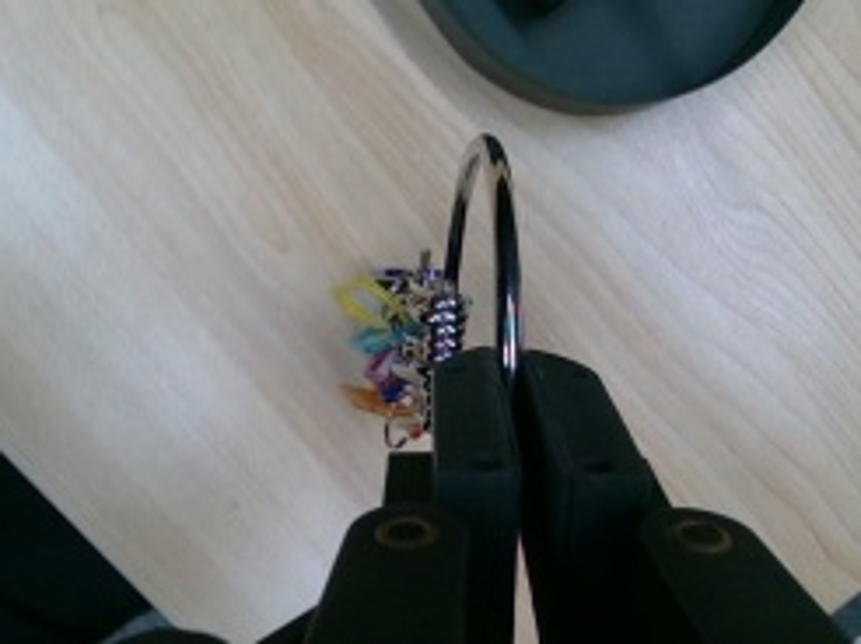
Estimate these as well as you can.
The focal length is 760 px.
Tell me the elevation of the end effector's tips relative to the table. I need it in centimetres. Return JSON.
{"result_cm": 19.0}

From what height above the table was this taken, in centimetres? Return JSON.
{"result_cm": 29.7}

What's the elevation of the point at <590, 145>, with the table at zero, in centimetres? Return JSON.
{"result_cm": 0.0}

